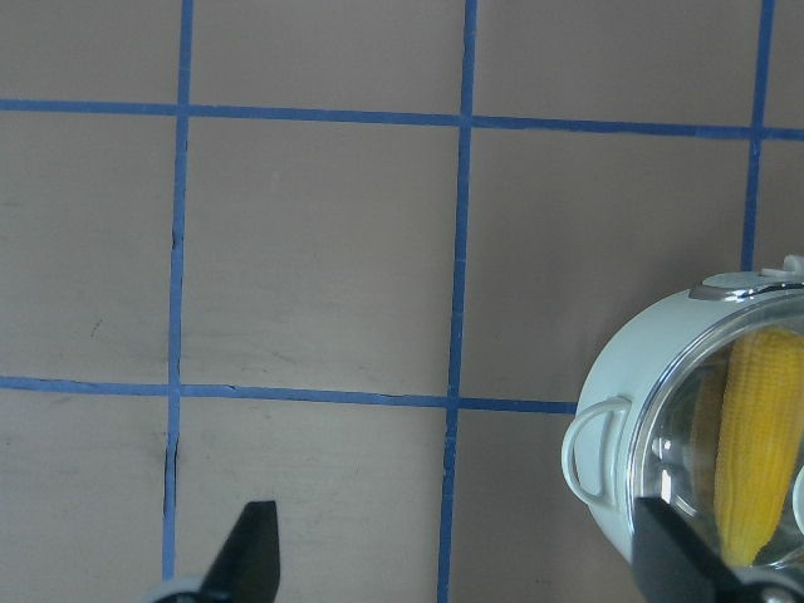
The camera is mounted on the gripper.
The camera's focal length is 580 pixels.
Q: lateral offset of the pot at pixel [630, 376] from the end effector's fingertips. Right by 141 mm.
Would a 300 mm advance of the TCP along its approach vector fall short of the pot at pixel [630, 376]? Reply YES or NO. NO.
